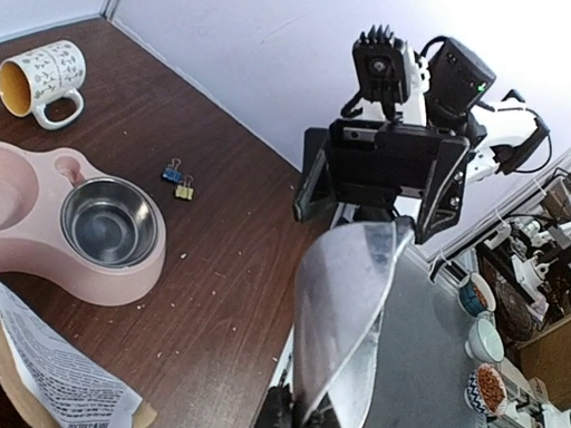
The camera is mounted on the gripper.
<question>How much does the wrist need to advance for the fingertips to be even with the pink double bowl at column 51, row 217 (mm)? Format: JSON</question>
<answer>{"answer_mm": 247}</answer>
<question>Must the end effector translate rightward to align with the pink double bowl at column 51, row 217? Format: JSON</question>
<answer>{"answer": false}</answer>
